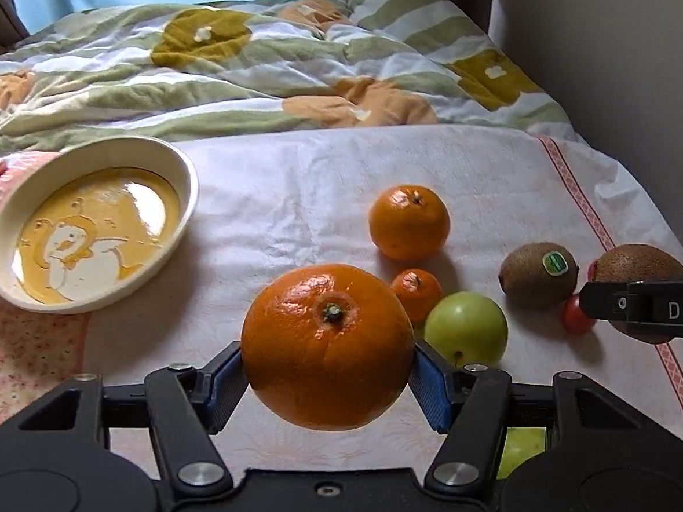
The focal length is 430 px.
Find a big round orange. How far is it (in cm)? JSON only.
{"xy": [327, 335], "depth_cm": 11.7}
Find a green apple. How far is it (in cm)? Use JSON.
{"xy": [466, 326], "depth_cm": 24.3}
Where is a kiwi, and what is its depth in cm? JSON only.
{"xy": [539, 271], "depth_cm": 28.6}
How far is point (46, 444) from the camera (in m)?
0.060
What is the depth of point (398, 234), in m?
0.304
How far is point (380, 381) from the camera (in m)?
0.118
